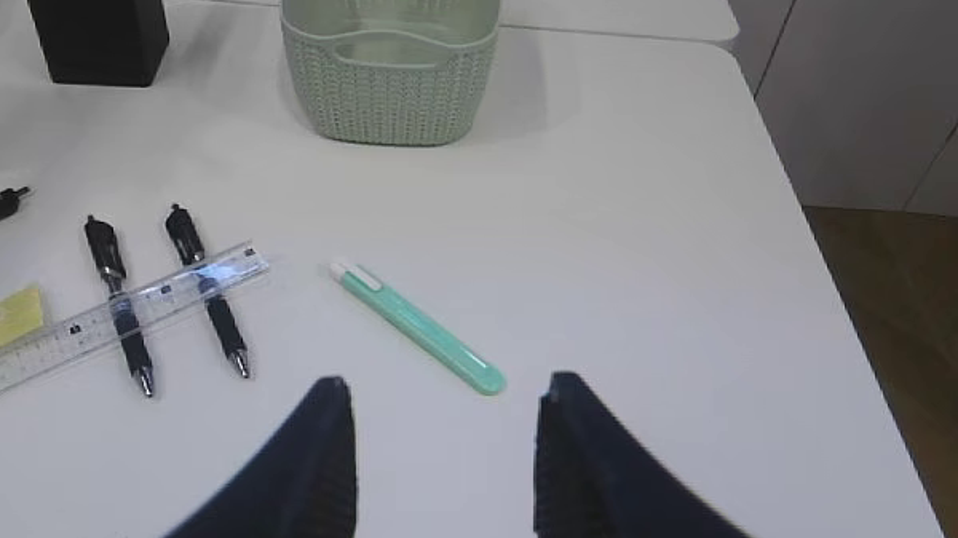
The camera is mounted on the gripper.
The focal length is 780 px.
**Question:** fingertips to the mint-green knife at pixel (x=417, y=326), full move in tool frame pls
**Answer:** 0.4 inches to the left, 6.3 inches down and 11.2 inches forward.

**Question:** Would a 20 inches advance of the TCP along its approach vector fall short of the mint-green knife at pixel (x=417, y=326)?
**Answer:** No.

